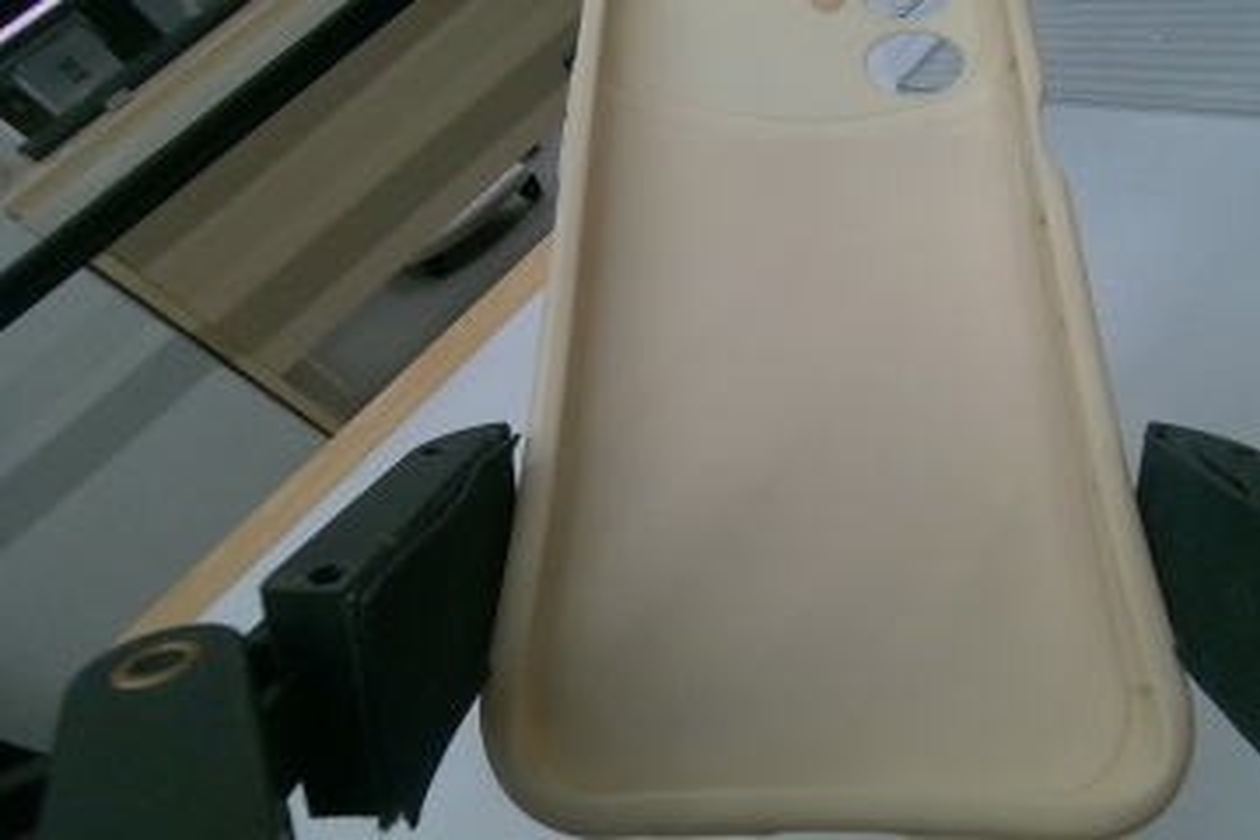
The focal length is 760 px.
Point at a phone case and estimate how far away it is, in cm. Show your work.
Position in the image: (824, 435)
Edges: (530, 420), (1114, 420)
Size in the image = 1114 - 530 = 584 px
True size ~ 7.3 cm
Depth = focal length * true size / size in the image = 760 * 7.3 / 584 = 9.5 cm
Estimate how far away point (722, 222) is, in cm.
12.1
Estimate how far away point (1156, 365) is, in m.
0.247
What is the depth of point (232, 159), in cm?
119.5
